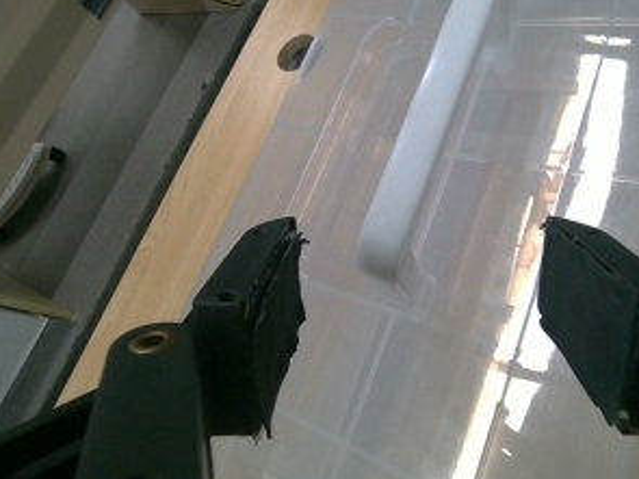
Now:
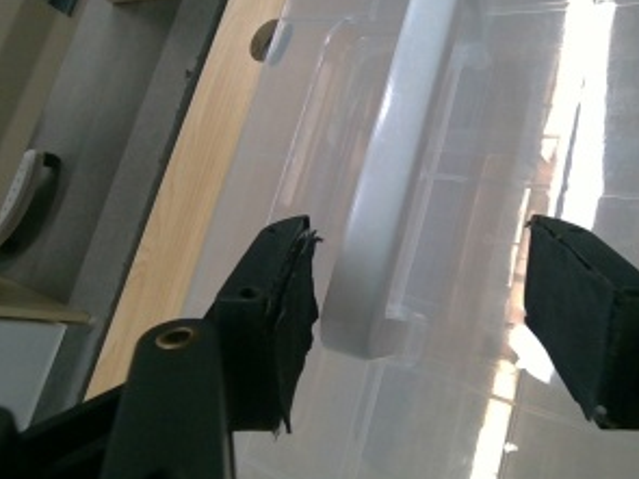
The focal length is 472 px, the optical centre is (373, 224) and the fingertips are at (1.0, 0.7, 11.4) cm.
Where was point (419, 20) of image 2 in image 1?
[465, 3]
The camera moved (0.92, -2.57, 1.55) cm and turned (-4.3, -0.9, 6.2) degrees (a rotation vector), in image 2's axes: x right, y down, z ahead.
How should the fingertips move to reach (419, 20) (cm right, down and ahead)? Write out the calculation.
Same point in image 1: (465, 3)
Lens distortion: small
Without the rotation = (465, 3) rotated by (4.3, 0.9, -6.2) degrees = (449, -52)
Shift in y = -52 - 20 = -72 px
Pixels from centre = -52 - 224 = -276 px
Depth = (focal length · move down - pixels from centre · move ahead) / shift = (472 · (-2.57) - (-276) · 1.55) / (-72) = (-1213.04 - (-427.8)) / (-72) = -785.24 / (-72) = 10.9 cm
Right of the camera = (x - centre x) · depth / focal length = (419 - 373) · 10.9 / 472 = 1.1 cm
Down from the camera = (y - centre y) · depth / focal length = (20 - 224) · 10.9 / 472 = -4.7 cm
From the fingertips = (right, down, depth) - fingertips = (1.1, -4.7, 10.9) - (1.0, 0.7, 11.4) = (0.1, -5.4, -0.5) cm
Between the fingers? no
